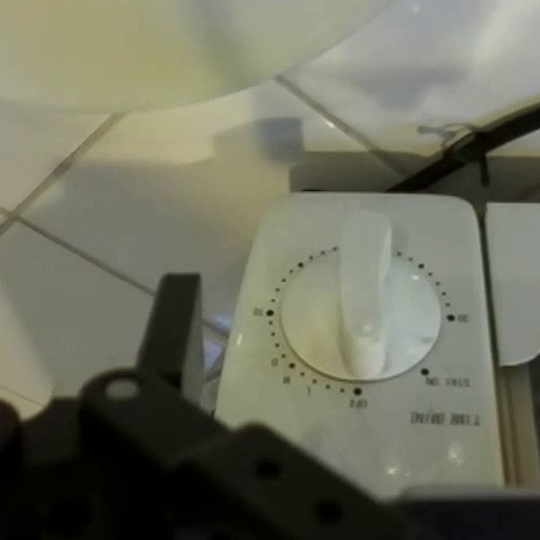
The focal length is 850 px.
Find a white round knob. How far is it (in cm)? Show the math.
Location: (363, 323)
Endpoints: (315, 259), (418, 362)
Apparent size = √((418 - 315)² + (362 - 259)²) = 146 px
Actual size ≈ 3.4 cm
Distance from the camera = focal length × actual size / apparent size = 850 × 3.4 / 146 = 19.8 cm
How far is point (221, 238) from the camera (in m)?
0.30
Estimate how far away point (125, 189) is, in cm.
28.5
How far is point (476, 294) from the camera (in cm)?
21.0
